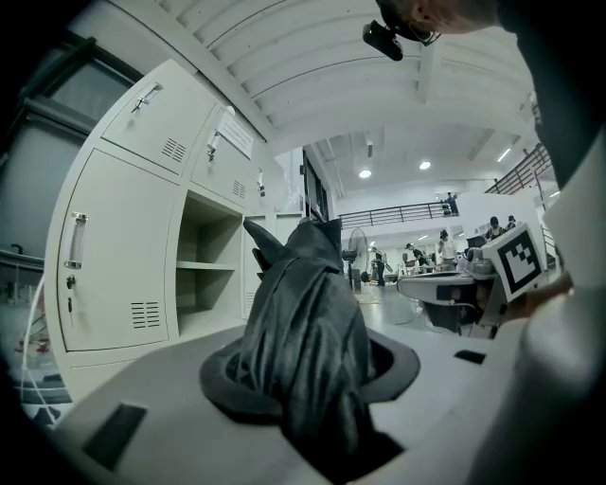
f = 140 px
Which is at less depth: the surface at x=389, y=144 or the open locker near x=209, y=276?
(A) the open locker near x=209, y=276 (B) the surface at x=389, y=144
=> A
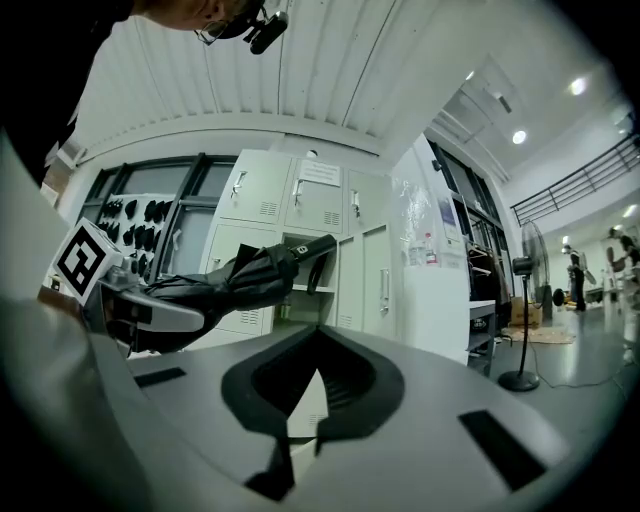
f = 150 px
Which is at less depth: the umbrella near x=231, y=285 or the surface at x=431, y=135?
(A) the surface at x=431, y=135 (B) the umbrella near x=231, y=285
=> B
